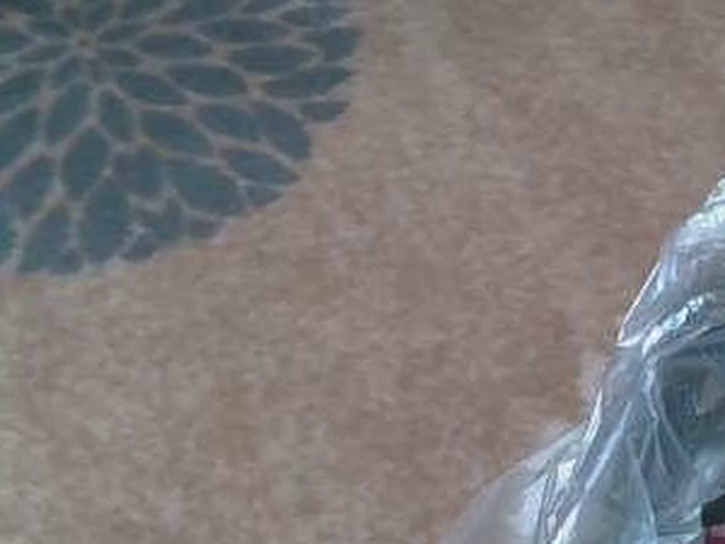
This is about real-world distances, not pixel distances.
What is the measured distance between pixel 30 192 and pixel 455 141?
275 mm

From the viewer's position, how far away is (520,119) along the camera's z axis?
0.675m

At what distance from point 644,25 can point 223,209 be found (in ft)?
1.137

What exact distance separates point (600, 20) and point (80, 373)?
1.470 ft

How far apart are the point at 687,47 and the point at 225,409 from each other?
0.434 metres

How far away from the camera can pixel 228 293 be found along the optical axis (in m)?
0.607

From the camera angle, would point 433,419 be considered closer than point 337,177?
Yes

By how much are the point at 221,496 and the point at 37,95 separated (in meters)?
0.320

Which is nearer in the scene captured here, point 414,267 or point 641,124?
point 414,267

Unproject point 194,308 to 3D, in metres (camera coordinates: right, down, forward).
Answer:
(-0.099, 0.023, 0.602)

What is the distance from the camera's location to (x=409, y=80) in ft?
2.285

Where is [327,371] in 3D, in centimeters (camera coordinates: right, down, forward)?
(-1.9, 5.9, 57.6)

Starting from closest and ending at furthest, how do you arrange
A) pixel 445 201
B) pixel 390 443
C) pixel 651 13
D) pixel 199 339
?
pixel 390 443 < pixel 199 339 < pixel 445 201 < pixel 651 13

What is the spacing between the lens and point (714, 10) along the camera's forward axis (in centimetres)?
73.1

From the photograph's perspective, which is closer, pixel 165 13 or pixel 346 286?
pixel 346 286

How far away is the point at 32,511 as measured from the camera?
0.537 metres

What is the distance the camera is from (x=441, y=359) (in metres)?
0.576

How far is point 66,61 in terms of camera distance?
0.713m

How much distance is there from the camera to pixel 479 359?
0.575 m

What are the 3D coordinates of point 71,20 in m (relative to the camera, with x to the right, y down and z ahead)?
(-0.201, -0.175, 0.734)

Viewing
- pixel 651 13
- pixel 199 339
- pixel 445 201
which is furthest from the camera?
pixel 651 13

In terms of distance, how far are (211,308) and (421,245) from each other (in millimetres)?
135

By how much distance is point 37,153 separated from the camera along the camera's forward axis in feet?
2.198
